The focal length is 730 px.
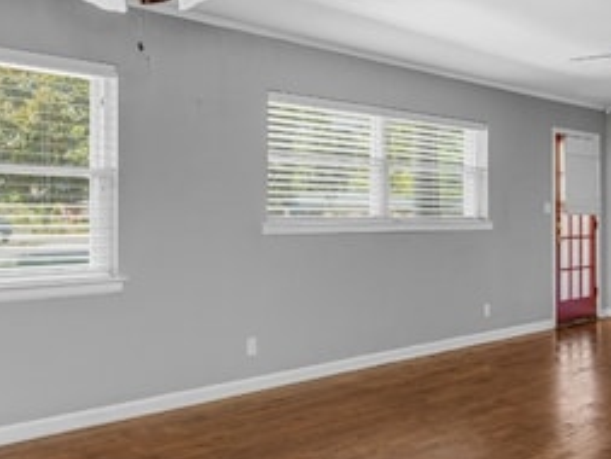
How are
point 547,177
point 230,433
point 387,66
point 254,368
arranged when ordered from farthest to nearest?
1. point 547,177
2. point 387,66
3. point 254,368
4. point 230,433

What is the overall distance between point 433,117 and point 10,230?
3.90 metres

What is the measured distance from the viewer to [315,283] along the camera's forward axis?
553 centimetres

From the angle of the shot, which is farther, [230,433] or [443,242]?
[443,242]

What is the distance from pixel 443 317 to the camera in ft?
21.8

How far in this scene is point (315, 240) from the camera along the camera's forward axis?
5532 mm

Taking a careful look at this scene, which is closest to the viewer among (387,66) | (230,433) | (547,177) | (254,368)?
(230,433)

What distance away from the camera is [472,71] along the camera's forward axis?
21.7 feet

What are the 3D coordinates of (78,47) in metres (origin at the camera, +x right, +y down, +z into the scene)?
(-1.33, -1.07, 4.21)

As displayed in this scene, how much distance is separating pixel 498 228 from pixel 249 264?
3141 millimetres

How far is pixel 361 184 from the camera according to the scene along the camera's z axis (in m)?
6.01

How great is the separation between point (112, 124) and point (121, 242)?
72 centimetres

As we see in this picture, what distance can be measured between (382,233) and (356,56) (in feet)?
4.81

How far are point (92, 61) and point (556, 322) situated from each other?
19.1ft

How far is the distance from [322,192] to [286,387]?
1.51 metres

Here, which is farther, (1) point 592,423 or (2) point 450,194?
(2) point 450,194

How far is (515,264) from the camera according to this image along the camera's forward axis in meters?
7.44

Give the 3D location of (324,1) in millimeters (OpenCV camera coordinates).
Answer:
(118, -1408, 4424)

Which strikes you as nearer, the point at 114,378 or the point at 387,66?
the point at 114,378

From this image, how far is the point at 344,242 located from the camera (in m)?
5.75

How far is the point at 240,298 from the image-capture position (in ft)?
16.5

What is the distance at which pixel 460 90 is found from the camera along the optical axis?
6.82m

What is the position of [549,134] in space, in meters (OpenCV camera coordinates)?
(2.65, -1.04, 7.88)
